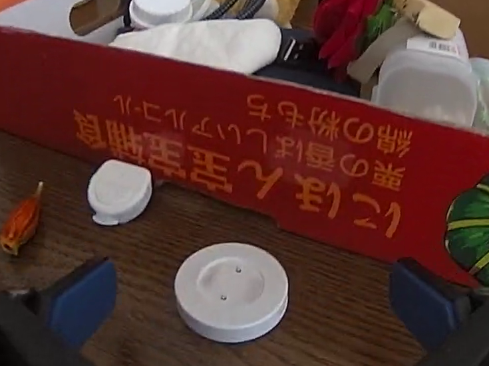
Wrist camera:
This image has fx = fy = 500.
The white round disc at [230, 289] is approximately four centimetres in width.
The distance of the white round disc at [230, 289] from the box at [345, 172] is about six centimetres.
